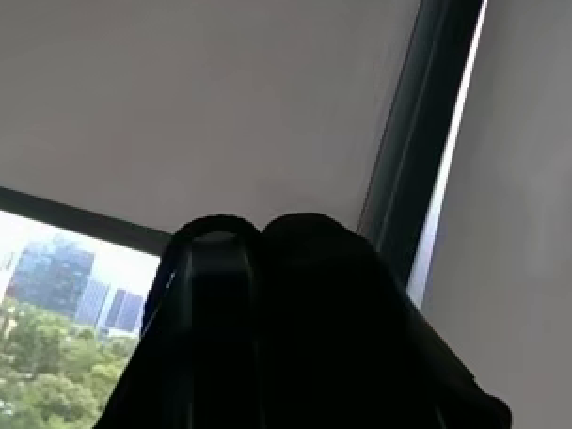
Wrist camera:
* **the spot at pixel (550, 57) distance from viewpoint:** 24.7 inches
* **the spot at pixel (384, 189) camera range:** 24.4 inches
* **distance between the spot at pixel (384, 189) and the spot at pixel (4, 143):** 14.4 inches
